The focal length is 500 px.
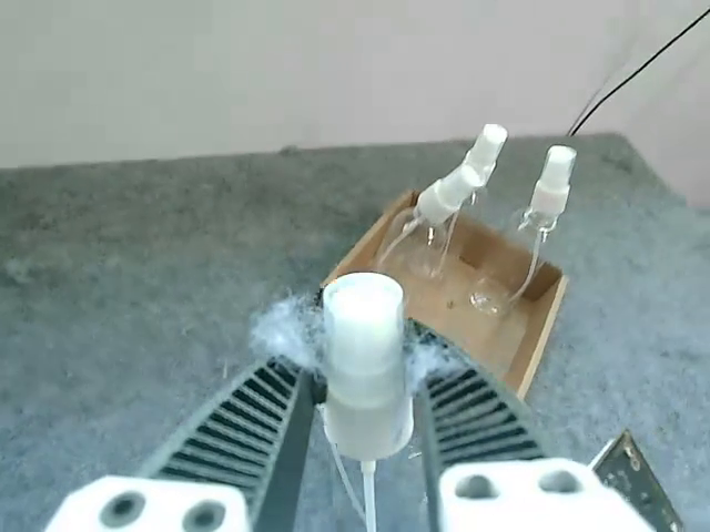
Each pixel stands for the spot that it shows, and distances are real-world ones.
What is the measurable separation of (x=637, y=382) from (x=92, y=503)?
43.8 cm

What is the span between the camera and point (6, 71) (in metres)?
0.36

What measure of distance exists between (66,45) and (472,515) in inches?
16.42

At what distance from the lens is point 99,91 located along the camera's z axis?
0.40m

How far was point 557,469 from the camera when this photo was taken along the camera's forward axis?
79 millimetres

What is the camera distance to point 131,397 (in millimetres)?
319

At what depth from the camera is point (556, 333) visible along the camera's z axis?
0.43 metres

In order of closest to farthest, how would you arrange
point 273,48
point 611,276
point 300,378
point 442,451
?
point 442,451, point 300,378, point 273,48, point 611,276

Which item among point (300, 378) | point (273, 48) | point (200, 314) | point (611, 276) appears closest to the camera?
point (300, 378)

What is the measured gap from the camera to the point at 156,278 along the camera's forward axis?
1.263ft

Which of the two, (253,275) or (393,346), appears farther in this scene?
(253,275)

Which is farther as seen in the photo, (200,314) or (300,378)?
(200,314)

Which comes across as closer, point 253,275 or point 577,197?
point 253,275

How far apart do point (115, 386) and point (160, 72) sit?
9.68 inches

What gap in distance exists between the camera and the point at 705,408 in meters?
0.41

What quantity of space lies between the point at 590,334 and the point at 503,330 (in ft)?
0.27

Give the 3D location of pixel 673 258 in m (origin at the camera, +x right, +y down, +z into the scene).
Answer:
(0.343, -0.006, 0.541)

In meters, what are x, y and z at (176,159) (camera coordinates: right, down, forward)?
(-0.171, -0.102, 0.483)

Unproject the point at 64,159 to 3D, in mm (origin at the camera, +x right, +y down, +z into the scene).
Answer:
(-244, -89, 423)

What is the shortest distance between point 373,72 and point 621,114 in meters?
0.36

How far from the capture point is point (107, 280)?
37.5 cm

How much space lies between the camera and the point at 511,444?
8.8 centimetres

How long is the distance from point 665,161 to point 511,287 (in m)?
0.47
